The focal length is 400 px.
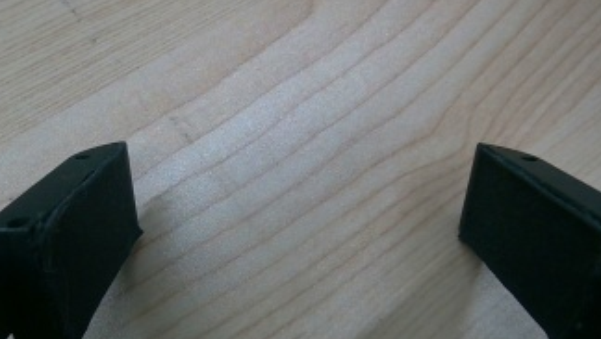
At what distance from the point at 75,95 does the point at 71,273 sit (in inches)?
2.80

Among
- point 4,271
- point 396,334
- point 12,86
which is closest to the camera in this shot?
point 4,271

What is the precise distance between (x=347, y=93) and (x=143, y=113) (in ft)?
0.195

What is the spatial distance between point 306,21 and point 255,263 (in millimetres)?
80

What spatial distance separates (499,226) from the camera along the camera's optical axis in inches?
3.30

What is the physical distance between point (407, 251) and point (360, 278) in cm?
1.4

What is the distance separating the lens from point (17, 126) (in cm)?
10.8

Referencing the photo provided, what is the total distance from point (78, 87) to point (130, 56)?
1.8cm

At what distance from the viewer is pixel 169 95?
0.381 ft

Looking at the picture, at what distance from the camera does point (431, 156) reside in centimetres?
11.4

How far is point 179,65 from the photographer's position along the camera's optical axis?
12.1 cm

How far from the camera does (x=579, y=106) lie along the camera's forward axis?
4.90 inches

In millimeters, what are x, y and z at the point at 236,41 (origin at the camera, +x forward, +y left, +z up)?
(126, 20, 40)

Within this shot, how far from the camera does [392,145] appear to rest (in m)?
0.114

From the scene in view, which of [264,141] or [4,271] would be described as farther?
[264,141]

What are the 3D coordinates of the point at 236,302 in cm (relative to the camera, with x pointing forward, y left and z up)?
(9.4, 1.5, -3.2)

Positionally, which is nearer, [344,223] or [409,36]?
[344,223]

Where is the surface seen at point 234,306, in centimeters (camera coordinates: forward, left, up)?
(9.3, 1.6, -3.2)

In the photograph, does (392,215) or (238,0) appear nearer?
(392,215)

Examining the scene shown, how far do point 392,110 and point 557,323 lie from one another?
2.67 inches

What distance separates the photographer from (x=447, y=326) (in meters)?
0.095

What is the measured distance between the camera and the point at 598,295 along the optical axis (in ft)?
0.212

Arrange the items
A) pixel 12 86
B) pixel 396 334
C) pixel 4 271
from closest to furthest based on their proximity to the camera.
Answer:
pixel 4 271, pixel 396 334, pixel 12 86
